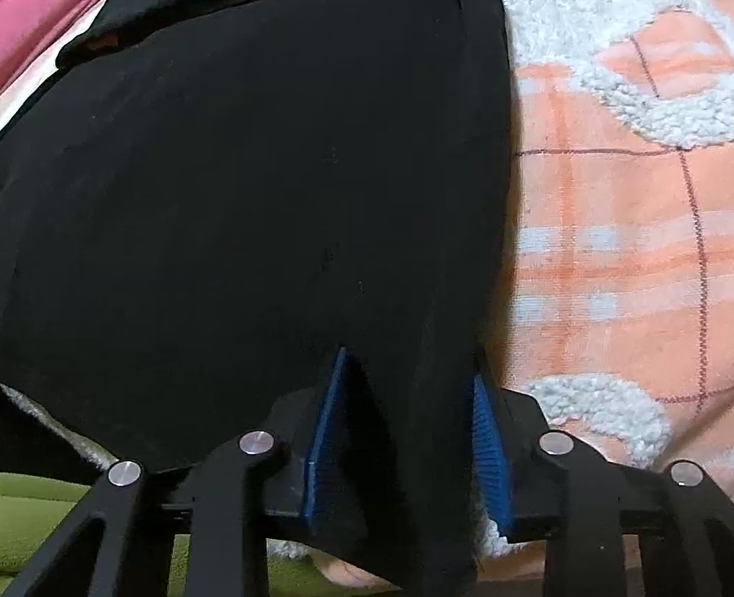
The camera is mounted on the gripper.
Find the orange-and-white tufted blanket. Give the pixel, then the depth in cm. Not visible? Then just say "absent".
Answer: x=733, y=179, 9.4 centimeters
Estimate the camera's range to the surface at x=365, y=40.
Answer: 16.1 centimeters
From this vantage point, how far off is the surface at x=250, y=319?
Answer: 12.7 centimeters
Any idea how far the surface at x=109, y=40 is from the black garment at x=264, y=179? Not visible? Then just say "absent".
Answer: 28.3 centimeters
